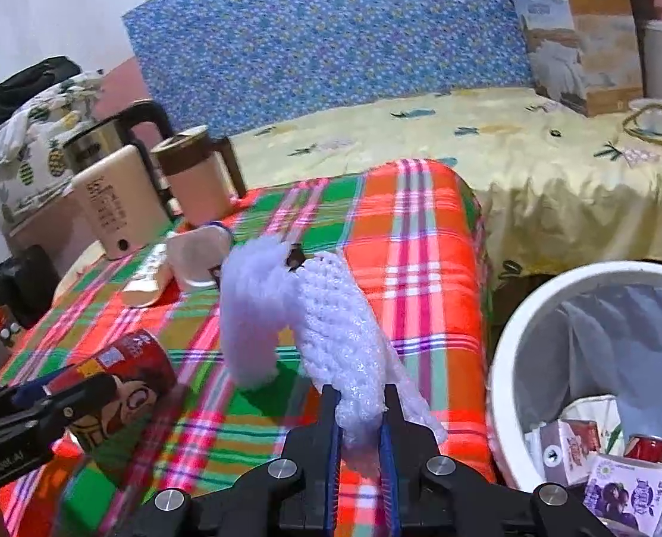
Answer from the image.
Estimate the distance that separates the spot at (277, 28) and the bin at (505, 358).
1540 millimeters

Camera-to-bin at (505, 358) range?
189 millimeters

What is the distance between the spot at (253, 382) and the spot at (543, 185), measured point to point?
579 millimeters

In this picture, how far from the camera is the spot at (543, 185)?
549 millimeters

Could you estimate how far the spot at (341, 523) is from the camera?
140 millimeters

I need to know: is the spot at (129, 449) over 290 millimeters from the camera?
no

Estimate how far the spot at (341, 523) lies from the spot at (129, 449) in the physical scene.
159 millimeters

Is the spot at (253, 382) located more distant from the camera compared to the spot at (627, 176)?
no

